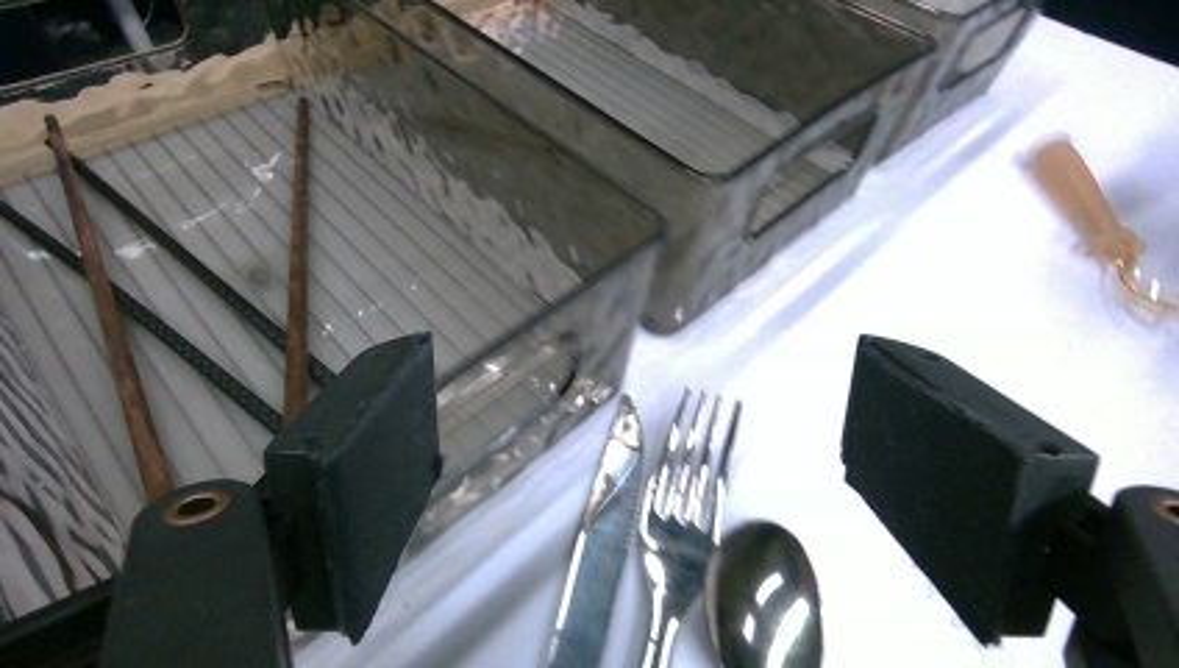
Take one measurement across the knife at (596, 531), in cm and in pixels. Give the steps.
True span ≈ 1.6 cm
Endpoints: (578, 527), (629, 540)
Span in the image = √((629 - 578)² + (540 - 527)²) = 53 px
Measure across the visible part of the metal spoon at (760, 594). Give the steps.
True span ≈ 3.1 cm
Endpoints: (707, 594), (818, 594)
Span in the image = 818 - 707 = 111 px
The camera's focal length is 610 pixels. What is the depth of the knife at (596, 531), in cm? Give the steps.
Distance = focal length × true span / span in the image = 610 × 1.6 / 53 = 18.4 cm
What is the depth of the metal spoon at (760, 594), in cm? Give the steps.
Distance = focal length × true span / span in the image = 610 × 3.1 / 111 = 17.0 cm
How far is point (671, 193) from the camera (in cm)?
18.6
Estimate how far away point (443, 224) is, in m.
0.261
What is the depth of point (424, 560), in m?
0.178
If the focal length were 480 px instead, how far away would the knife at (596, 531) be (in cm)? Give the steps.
Distance = focal length × true span / span in the image = 480 × 1.6 / 53 = 14.5 cm
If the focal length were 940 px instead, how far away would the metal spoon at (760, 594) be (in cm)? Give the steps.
Distance = focal length × true span / span in the image = 940 × 3.1 / 111 = 26.3 cm
